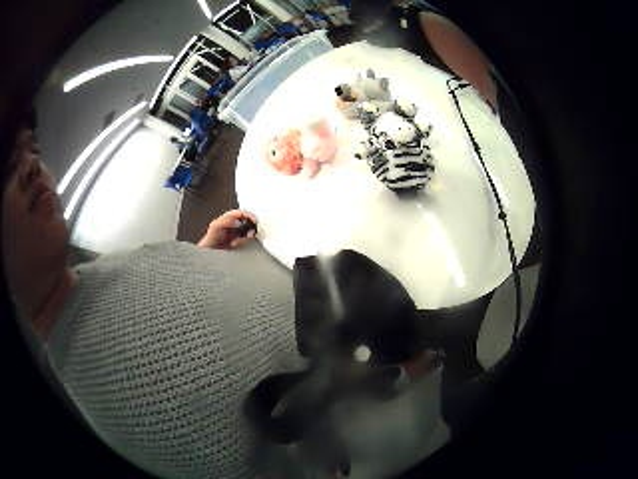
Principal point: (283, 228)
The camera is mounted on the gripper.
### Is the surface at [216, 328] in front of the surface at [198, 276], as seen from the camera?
yep

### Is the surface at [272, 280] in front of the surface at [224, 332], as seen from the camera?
nope

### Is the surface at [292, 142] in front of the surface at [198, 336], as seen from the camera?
nope

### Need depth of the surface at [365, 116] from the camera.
19.4 centimeters

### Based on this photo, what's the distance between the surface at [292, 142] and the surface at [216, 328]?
34.0 centimeters

